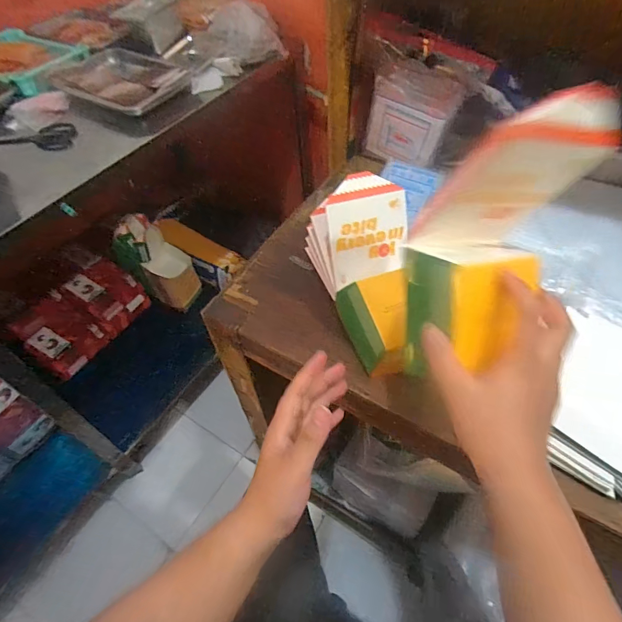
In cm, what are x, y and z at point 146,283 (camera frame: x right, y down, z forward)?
(-50.1, -8.4, 124.9)

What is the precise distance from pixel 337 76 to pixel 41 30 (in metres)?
0.816

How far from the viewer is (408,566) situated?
87.0 centimetres

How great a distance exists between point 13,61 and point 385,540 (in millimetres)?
1367

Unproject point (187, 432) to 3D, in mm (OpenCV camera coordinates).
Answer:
(-381, 375, 1264)

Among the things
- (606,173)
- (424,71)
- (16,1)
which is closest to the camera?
(424,71)

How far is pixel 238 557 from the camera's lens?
0.314 meters

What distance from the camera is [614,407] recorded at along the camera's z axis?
0.464m

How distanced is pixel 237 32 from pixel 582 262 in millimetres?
865

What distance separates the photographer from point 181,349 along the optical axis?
1337 millimetres

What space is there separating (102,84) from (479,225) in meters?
0.849

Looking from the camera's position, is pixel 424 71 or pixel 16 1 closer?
pixel 424 71

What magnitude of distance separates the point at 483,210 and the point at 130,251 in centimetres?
109.0

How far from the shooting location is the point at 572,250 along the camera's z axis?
56.5cm

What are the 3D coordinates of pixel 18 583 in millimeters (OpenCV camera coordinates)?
(-713, 663, 998)

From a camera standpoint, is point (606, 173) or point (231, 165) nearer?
point (606, 173)

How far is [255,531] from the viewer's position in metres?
0.320

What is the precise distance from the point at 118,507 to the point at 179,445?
222mm

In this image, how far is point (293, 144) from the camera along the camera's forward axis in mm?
1106

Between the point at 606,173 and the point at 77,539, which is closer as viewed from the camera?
the point at 606,173

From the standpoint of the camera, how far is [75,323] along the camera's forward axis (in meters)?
1.186

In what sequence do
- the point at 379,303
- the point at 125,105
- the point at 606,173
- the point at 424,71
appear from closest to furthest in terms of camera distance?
the point at 379,303, the point at 424,71, the point at 606,173, the point at 125,105

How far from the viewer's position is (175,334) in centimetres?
133.0
